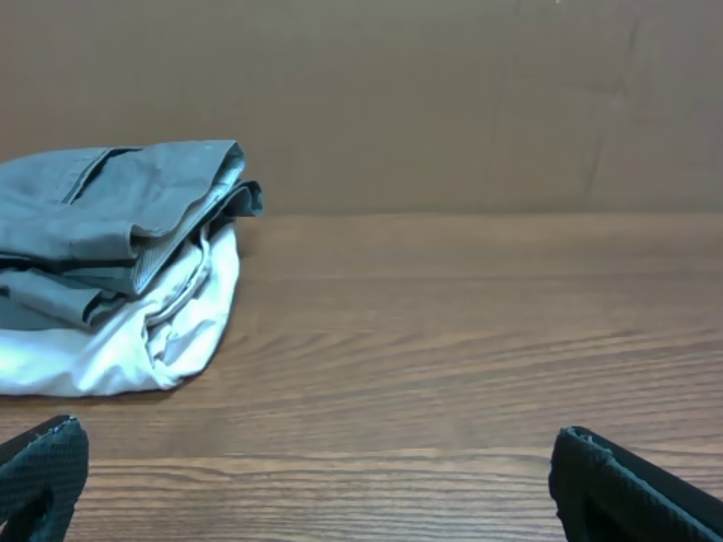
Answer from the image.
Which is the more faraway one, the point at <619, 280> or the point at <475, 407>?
The point at <619, 280>
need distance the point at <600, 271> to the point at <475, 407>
10.4 inches
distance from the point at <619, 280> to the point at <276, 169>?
15.5 inches
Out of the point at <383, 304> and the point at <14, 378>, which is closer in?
The point at <14, 378>
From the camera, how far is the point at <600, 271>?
20.6 inches
